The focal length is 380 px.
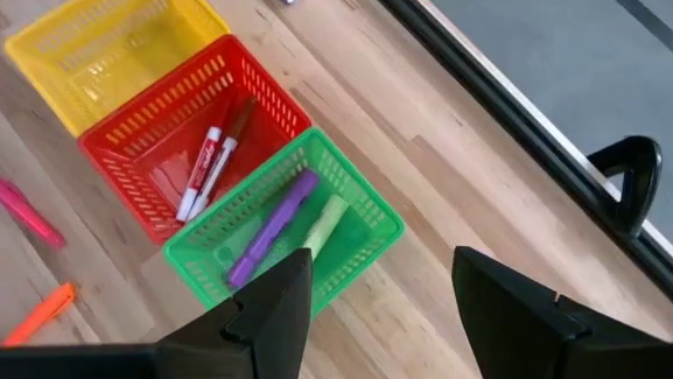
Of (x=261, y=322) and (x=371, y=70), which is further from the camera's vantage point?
(x=371, y=70)

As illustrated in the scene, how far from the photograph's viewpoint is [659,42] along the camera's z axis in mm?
1388

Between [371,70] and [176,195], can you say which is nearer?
[176,195]

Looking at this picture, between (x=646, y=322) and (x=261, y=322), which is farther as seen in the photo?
(x=646, y=322)

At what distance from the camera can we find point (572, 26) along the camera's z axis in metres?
1.398

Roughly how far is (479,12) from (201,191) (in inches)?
55.81

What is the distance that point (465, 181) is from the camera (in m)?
0.358

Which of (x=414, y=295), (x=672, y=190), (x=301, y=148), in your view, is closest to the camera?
(x=301, y=148)

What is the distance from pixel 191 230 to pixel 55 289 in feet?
0.476

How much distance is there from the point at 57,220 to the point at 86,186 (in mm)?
38

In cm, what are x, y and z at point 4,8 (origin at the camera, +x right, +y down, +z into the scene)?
(-33.1, -18.0, 39.0)

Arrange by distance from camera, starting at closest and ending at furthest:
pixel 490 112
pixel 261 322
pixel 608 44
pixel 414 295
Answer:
1. pixel 261 322
2. pixel 414 295
3. pixel 490 112
4. pixel 608 44

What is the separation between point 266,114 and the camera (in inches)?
14.23

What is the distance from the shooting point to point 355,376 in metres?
0.316

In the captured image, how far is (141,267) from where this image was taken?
33.4 centimetres

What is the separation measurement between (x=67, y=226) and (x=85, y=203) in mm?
25

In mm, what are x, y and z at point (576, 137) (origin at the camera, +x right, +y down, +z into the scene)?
(842, -184, 1287)

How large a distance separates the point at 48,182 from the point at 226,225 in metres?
0.175

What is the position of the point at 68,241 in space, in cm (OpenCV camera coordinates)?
(-23.6, 4.6, 33.8)

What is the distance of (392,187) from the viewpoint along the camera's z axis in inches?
14.01

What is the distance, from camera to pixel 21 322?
321mm

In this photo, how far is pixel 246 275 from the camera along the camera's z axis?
0.319 m

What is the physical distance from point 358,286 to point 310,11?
283 mm
